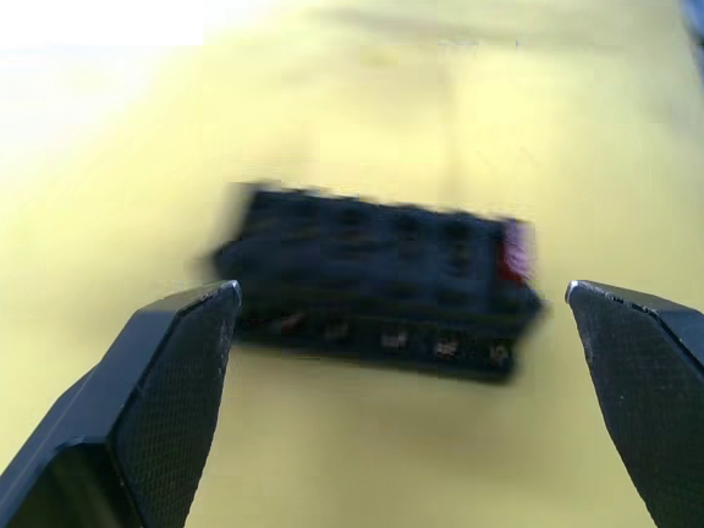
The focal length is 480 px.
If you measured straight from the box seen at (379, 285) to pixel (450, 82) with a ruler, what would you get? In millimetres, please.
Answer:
That's roughly 151 mm.
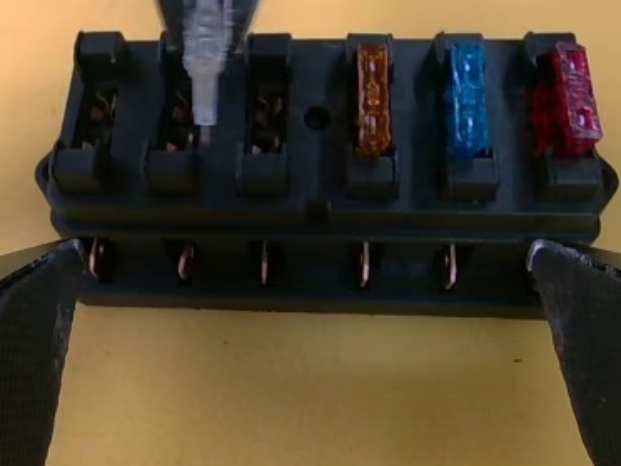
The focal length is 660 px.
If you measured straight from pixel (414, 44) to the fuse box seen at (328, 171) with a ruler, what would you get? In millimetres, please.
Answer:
That's roughly 31 mm.
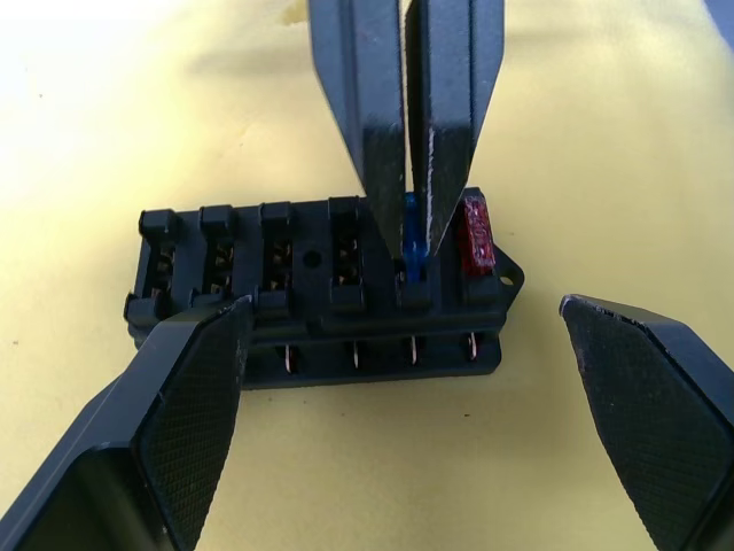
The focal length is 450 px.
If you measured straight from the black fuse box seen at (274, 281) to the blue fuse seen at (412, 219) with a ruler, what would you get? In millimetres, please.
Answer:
That's roughly 41 mm.
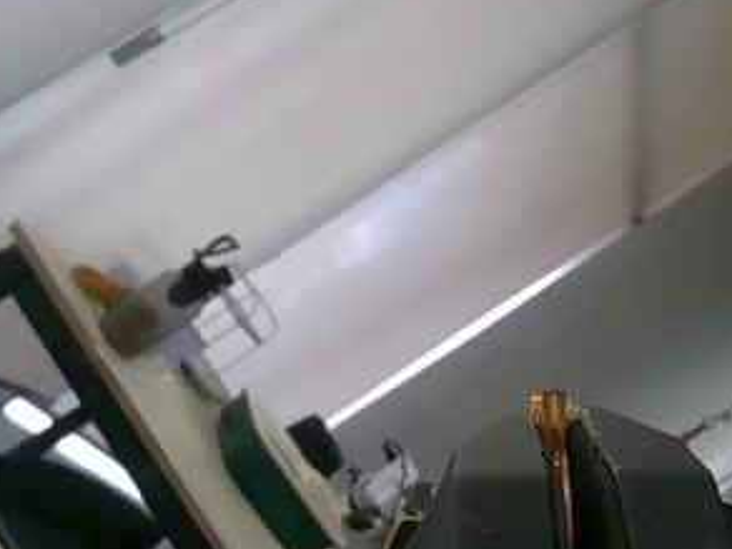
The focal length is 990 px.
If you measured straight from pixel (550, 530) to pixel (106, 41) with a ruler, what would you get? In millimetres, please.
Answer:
That's roughly 1319 mm.
